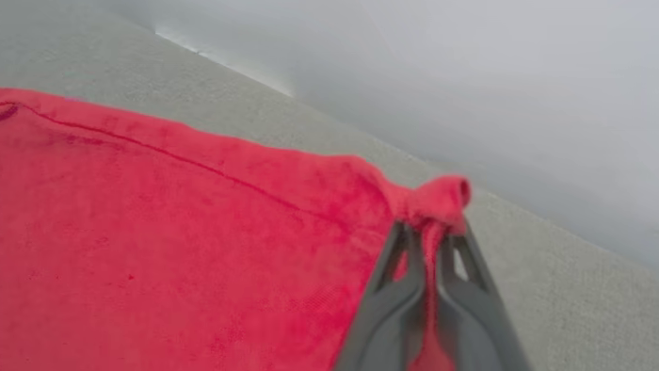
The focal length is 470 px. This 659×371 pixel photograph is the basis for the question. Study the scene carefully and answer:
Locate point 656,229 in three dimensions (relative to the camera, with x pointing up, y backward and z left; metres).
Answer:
(-0.053, -0.488, -0.394)

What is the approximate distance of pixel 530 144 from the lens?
20.21 inches

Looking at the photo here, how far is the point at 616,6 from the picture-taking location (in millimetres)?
360

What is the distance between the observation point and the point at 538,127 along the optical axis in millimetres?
491

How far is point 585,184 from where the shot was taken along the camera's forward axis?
19.97 inches

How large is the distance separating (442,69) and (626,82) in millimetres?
198

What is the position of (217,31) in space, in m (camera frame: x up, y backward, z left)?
(0.219, -0.696, 0.154)

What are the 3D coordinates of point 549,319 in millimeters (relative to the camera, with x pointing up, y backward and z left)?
(-97, -303, -156)

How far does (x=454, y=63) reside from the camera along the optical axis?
1.640ft

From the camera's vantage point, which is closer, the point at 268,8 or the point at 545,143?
the point at 545,143

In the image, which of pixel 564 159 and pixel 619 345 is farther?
pixel 564 159

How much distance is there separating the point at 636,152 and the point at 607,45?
13.0 centimetres

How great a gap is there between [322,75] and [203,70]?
0.21m

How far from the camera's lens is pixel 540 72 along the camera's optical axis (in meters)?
0.44

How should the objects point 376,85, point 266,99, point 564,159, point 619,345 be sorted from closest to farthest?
point 619,345 < point 266,99 < point 564,159 < point 376,85

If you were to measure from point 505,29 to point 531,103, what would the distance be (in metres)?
0.09

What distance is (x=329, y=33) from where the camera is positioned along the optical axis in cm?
57.5

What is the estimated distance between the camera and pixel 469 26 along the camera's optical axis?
18.05 inches

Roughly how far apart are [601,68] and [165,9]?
60.9cm

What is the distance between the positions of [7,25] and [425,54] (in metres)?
0.41

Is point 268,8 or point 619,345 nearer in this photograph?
point 619,345

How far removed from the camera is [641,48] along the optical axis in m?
0.37

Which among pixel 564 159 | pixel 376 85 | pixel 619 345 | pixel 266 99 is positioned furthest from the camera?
pixel 376 85
